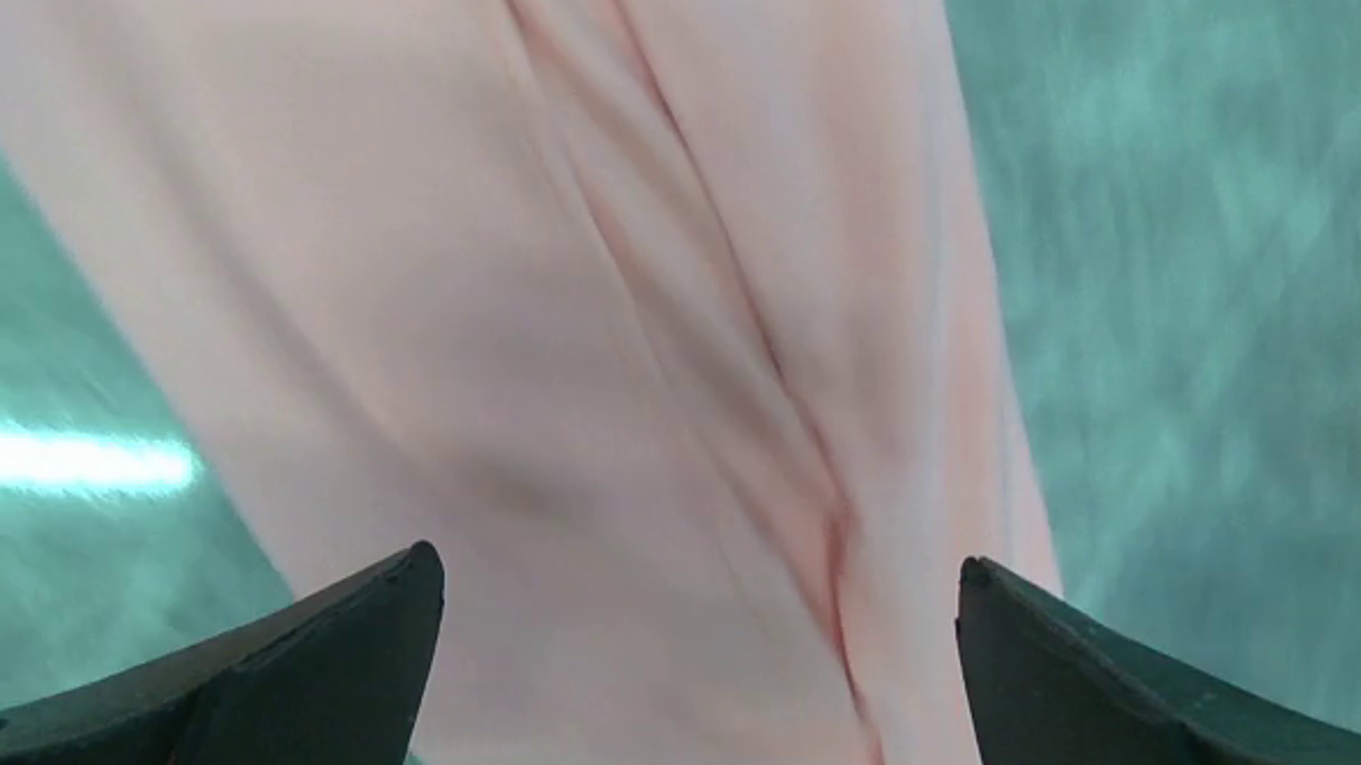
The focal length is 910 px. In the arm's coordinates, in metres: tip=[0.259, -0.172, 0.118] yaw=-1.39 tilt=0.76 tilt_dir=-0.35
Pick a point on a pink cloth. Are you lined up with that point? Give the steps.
Pink cloth: pixel (537, 240)
Spot straight below the gripper: (541, 442)
Offset right in the picture: about 0.001 m
Offset up in the picture: about 0.054 m
Picture right, in the arm's axes = (cos(yaw), sin(yaw)) = (cos(-1.39), sin(-1.39)) = (0.180, -0.984)
Picture up, in the arm's axes = (-sin(yaw), cos(yaw)) = (0.984, 0.180)
Move = offset right * picture right + offset up * picture up = 0.001 * (0.180, -0.984) + 0.054 * (0.984, 0.180) = (0.053, 0.009) m
Goal = tip + move = (0.259, -0.172) + (0.053, 0.009) = (0.312, -0.163) m
Length of the move = sqrt(0.053^2 + 0.009^2) = 0.054 m
Lined up (within 0.02 m)? 0.054 >= 0.02, so no
